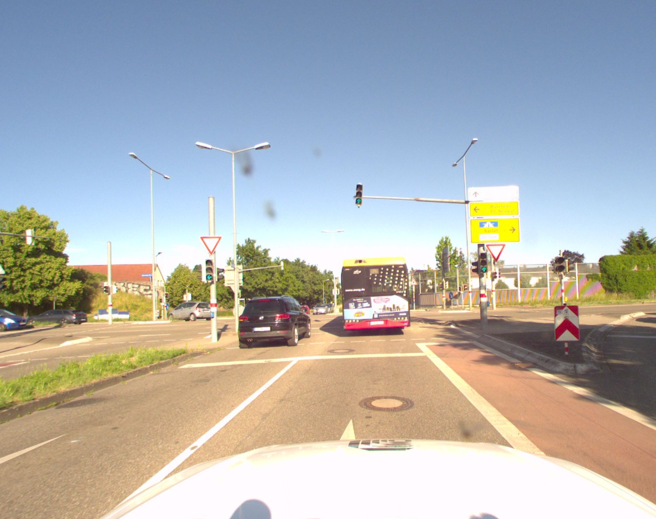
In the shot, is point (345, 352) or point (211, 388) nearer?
point (211, 388)

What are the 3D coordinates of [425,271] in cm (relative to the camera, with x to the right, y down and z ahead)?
(1505, 180, 5753)

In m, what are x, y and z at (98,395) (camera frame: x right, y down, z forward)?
(-3.95, 2.36, 7.13)

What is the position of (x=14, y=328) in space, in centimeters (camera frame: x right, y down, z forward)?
(-2083, 471, 2858)

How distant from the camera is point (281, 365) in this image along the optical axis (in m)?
8.94

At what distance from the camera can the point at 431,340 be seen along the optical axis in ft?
40.8

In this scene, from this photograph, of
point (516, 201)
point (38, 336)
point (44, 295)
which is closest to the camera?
point (516, 201)

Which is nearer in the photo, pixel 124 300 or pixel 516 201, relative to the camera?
pixel 516 201

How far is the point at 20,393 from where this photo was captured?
675cm

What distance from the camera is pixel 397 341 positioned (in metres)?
12.4

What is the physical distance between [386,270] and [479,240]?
13.9 ft

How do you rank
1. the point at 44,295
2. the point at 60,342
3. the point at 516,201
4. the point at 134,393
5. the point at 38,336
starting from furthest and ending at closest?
the point at 44,295, the point at 38,336, the point at 60,342, the point at 516,201, the point at 134,393

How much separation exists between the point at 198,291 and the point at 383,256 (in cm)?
4733

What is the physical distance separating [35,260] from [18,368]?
133ft

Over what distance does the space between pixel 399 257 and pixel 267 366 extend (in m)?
7.03

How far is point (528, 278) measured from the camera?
55622 millimetres

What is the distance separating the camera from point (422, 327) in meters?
17.1

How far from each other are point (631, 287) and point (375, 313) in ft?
154

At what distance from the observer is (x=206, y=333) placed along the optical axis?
1998 cm

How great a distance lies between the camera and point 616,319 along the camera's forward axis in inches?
646

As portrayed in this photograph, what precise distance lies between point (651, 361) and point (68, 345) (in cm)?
2078

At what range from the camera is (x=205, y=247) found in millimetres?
15659

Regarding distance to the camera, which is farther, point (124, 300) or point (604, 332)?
point (124, 300)
